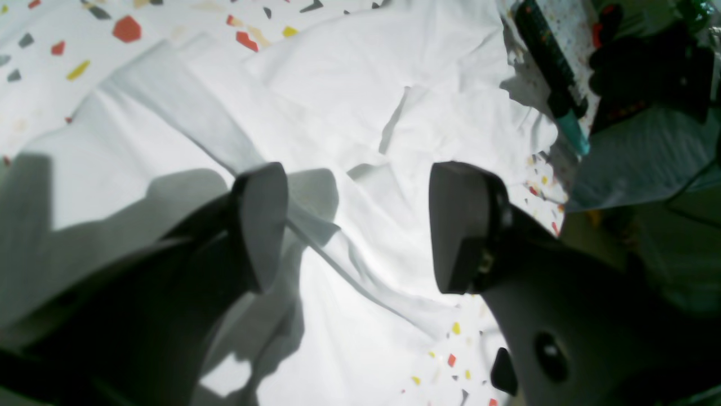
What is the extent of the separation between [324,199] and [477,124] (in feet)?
0.607

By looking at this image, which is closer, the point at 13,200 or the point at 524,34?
the point at 13,200

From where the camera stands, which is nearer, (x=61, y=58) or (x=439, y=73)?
(x=61, y=58)

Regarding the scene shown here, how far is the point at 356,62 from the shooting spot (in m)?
0.223

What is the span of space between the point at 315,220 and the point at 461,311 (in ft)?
0.472

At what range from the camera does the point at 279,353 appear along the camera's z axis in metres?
0.166

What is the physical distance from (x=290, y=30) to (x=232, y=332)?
19.3 centimetres

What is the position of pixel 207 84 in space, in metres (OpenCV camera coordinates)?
(-0.073, -0.056, 0.140)

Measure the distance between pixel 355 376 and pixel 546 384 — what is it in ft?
0.481

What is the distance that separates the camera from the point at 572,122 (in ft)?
1.254

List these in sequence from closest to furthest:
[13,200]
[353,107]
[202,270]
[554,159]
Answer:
[202,270] < [13,200] < [353,107] < [554,159]

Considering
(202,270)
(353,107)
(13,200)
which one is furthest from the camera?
(353,107)

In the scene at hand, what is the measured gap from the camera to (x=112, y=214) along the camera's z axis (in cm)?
14.0

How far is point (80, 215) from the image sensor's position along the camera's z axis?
13.4 cm

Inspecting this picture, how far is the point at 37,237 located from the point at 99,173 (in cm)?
3.4

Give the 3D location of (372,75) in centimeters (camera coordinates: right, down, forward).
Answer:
(0.5, -9.8, 22.9)

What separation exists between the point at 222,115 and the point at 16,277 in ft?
0.347

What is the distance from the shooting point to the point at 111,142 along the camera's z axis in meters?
0.142

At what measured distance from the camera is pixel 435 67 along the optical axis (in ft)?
0.876

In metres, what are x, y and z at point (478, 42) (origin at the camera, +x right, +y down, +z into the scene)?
(0.114, -0.166, 0.309)

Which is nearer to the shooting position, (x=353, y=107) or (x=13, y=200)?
(x=13, y=200)

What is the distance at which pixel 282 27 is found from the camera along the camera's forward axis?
0.675 ft

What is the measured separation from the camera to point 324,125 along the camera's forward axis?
19.2cm
